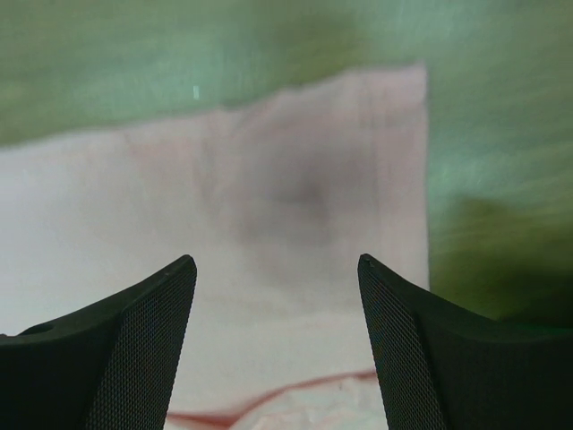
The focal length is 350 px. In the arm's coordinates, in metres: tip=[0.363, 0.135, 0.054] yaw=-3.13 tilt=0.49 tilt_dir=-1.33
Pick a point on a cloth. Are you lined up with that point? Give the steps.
Cloth: pixel (277, 188)
Where the gripper would land: (286, 224)
Offset right in the picture ≈ -0.004 m
Offset up in the picture ≈ 0.020 m
Picture right, in the arm's axes = (cos(yaw), sin(yaw)) = (cos(-3.13), sin(-3.13)) = (-1.000, -0.012)
Picture up, in the arm's axes = (-sin(yaw), cos(yaw)) = (0.012, -1.000)
Move = offset right × picture right + offset up × picture up = -0.004 × (-1.000, -0.012) + 0.020 × (0.012, -1.000) = (0.004, -0.020) m
New position = tip + move = (0.363, 0.135) + (0.004, -0.020) = (0.367, 0.115) m
Distance to move = √(0.004² + (-0.020)²) = 0.02040 m
Lined up (within 0.02 m)? 0.02040 ≥ 0.02, so no
